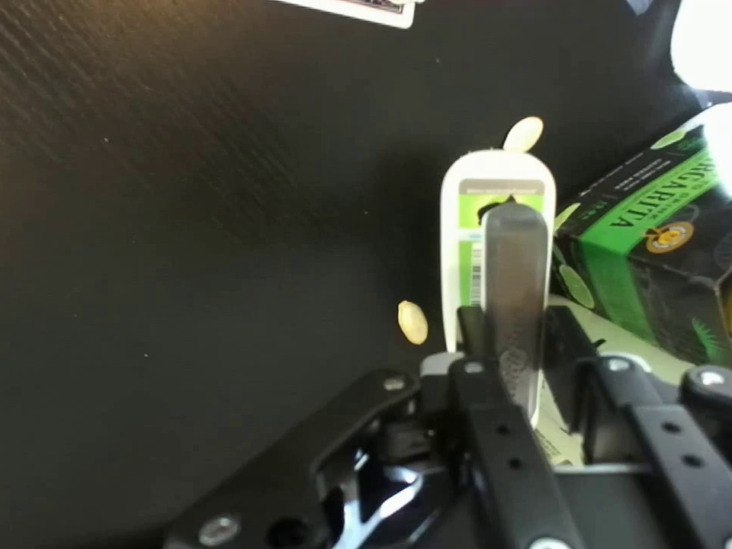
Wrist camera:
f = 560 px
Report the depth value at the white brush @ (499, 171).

168 mm

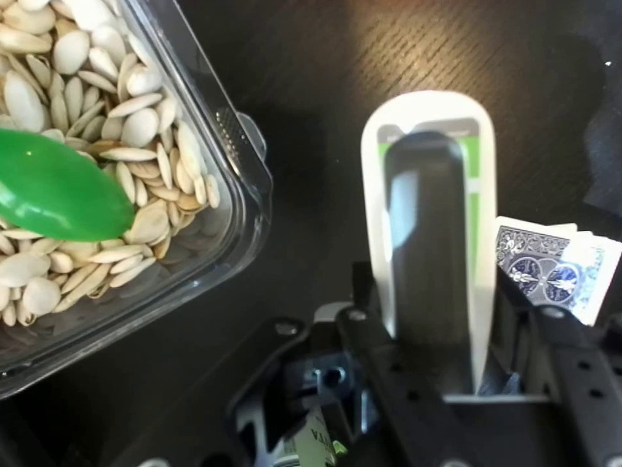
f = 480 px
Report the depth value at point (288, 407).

118 mm

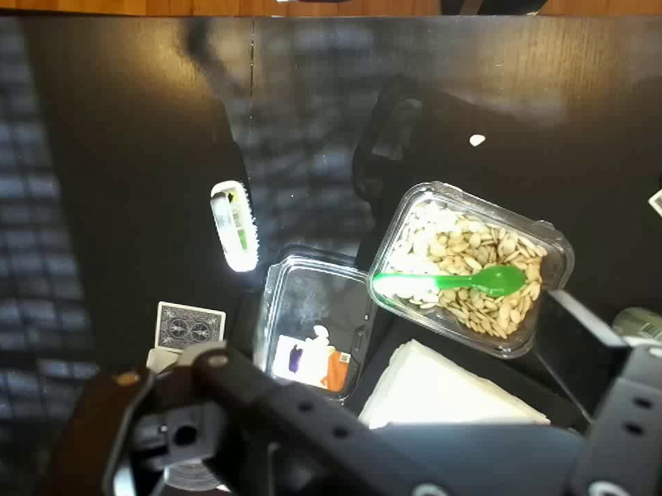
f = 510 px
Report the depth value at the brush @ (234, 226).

535 mm

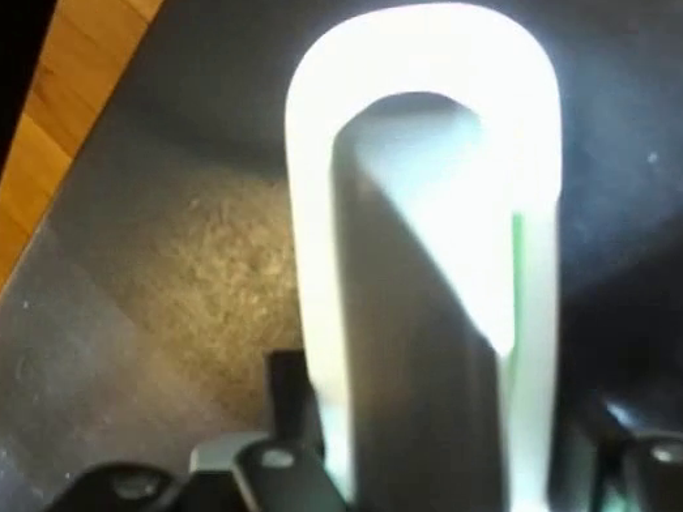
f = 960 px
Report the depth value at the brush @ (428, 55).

145 mm

